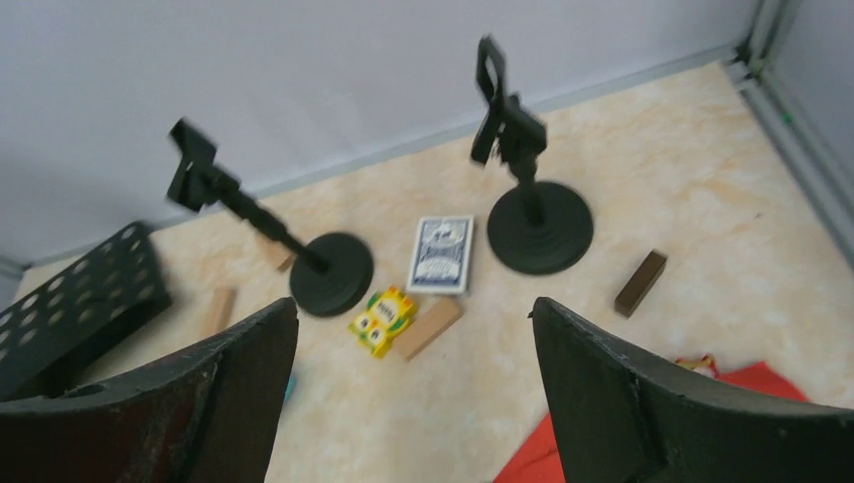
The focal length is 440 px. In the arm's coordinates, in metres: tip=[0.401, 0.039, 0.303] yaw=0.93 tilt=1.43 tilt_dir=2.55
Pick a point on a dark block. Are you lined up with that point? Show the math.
Dark block: at (638, 282)
Where the gripper would land if lowered vertically: (533, 430)
Gap right in the picture ≈ 0.110 m
Gap up in the picture ≈ 0.110 m
Picture right, in the arm's axes = (cos(yaw), sin(yaw)) = (cos(0.93), sin(0.93)) = (0.598, 0.802)
Picture up, in the arm's axes = (-sin(yaw), cos(yaw)) = (-0.802, 0.598)
Move = gap right × picture right + gap up × picture up = 0.110 × (0.598, 0.802) + 0.110 × (-0.802, 0.598) = (-0.022, 0.154) m
Target = tip + move = (0.401, 0.039) + (-0.022, 0.154) = (0.379, 0.193) m
Distance to move = √((-0.022)² + 0.154²) = 0.156 m
Lined up (within 0.02 m)? 0.156 ≥ 0.02, so no
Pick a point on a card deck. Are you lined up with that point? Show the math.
Card deck: at (440, 253)
Where the gripper would land if lowered vertically: (533, 430)
Gap right in the picture ≈ -0.073 m
Gap up in the picture ≈ 0.179 m
Picture right, in the arm's axes = (cos(yaw), sin(yaw)) = (cos(0.93), sin(0.93)) = (0.598, 0.802)
Picture up, in the arm's axes = (-sin(yaw), cos(yaw)) = (-0.802, 0.598)
Move = gap right × picture right + gap up × picture up = -0.073 × (0.598, 0.802) + 0.179 × (-0.802, 0.598) = (-0.187, 0.048) m
Target = tip + move = (0.401, 0.039) + (-0.187, 0.048) = (0.214, 0.087) m
Distance to move = √((-0.187)² + 0.048²) = 0.193 m
Lined up (within 0.02 m)? 0.193 ≥ 0.02, so no
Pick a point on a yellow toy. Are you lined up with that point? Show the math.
Yellow toy: at (383, 320)
Where the gripper would land if lowered vertically: (533, 430)
Gap right in the picture ≈ -0.137 m
Gap up in the picture ≈ 0.112 m
Picture right, in the arm's axes = (cos(yaw), sin(yaw)) = (cos(0.93), sin(0.93)) = (0.598, 0.802)
Picture up, in the arm's axes = (-sin(yaw), cos(yaw)) = (-0.802, 0.598)
Move = gap right × picture right + gap up × picture up = -0.137 × (0.598, 0.802) + 0.112 × (-0.802, 0.598) = (-0.172, -0.043) m
Target = tip + move = (0.401, 0.039) + (-0.172, -0.043) = (0.229, -0.004) m
Distance to move = √((-0.172)² + (-0.043)²) = 0.177 m
Lined up (within 0.02 m)? 0.177 ≥ 0.02, so no
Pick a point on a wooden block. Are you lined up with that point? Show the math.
Wooden block: at (428, 327)
Where the gripper would land if lowered vertically: (533, 430)
Gap right in the picture ≈ -0.090 m
Gap up in the picture ≈ 0.101 m
Picture right, in the arm's axes = (cos(yaw), sin(yaw)) = (cos(0.93), sin(0.93)) = (0.598, 0.802)
Picture up, in the arm's axes = (-sin(yaw), cos(yaw)) = (-0.802, 0.598)
Move = gap right × picture right + gap up × picture up = -0.090 × (0.598, 0.802) + 0.101 × (-0.802, 0.598) = (-0.135, -0.012) m
Target = tip + move = (0.401, 0.039) + (-0.135, -0.012) = (0.266, 0.027) m
Distance to move = √((-0.135)² + (-0.012)²) = 0.136 m
Lined up (within 0.02 m)? 0.136 ≥ 0.02, so no
